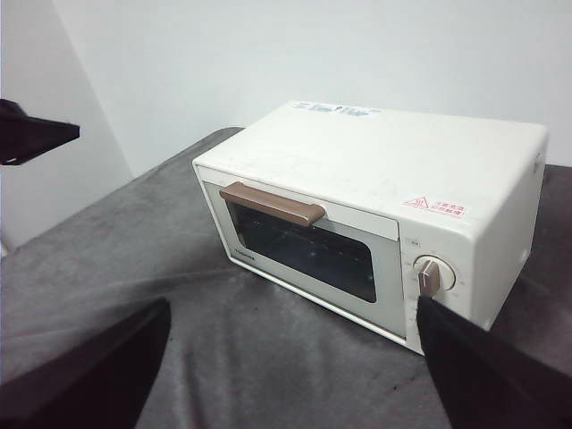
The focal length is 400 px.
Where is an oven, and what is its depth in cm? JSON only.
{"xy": [384, 171], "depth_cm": 39.9}
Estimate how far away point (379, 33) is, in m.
0.75
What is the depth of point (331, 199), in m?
0.38
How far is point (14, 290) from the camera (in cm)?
70.5
